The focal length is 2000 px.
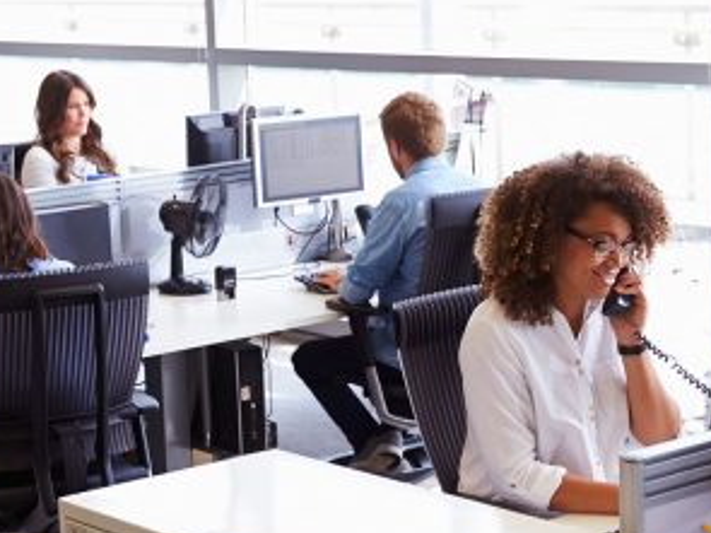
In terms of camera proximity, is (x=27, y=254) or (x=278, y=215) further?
(x=278, y=215)

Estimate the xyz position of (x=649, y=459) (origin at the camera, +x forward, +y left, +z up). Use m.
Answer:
(2.66, -0.39, -0.25)

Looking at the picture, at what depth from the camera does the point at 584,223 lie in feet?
11.4

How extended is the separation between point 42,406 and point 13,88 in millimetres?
6112

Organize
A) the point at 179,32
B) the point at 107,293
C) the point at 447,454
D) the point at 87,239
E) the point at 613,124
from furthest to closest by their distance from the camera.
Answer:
1. the point at 179,32
2. the point at 613,124
3. the point at 87,239
4. the point at 107,293
5. the point at 447,454

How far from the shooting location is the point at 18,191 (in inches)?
188

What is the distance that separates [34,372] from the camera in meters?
4.51

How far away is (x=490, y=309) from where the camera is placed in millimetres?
3470

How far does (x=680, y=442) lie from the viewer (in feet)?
8.93

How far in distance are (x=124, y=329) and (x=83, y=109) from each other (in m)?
2.35

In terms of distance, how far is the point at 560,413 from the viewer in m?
3.46

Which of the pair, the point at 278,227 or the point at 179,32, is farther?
the point at 179,32

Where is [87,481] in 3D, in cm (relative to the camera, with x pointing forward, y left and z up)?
(468, 63, -51)

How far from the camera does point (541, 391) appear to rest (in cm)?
343

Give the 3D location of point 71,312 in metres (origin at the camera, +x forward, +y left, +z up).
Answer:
(4.51, 0.65, -0.10)

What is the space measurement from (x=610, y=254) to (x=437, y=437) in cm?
51

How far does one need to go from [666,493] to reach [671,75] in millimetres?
3962

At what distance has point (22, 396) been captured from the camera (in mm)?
4542

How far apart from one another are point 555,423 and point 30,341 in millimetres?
1503

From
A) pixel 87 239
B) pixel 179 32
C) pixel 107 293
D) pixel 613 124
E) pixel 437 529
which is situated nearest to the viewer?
pixel 437 529

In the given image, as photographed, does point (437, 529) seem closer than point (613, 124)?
Yes

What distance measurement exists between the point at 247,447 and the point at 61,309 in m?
1.38

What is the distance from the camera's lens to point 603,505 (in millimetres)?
3333
